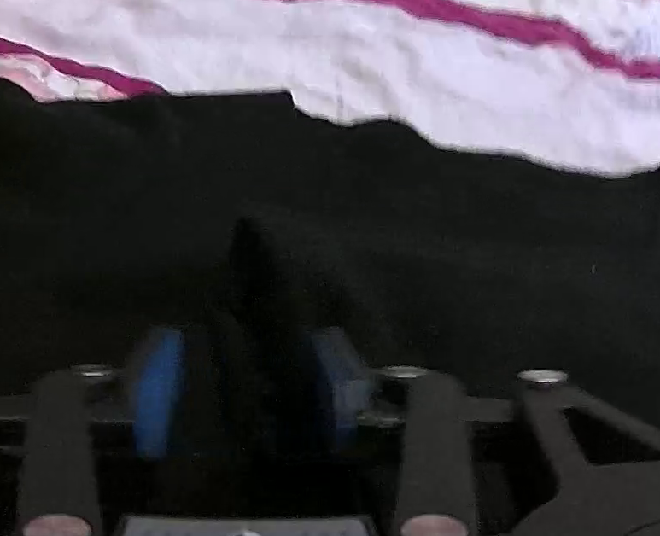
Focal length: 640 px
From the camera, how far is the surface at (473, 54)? 448 millimetres
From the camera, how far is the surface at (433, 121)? 358 millimetres
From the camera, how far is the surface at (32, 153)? 215 millimetres
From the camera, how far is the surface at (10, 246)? 181 millimetres
